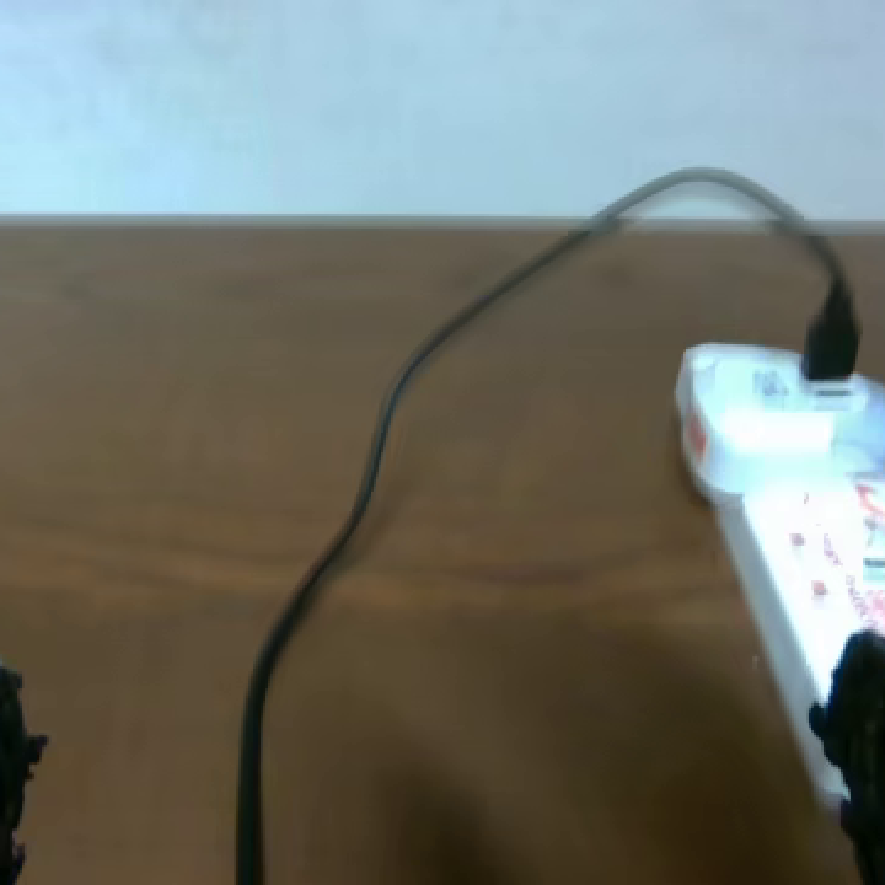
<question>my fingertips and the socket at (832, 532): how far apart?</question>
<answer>9.3 in</answer>
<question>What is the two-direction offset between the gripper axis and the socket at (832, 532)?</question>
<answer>5.8 in right and 2.9 in down</answer>
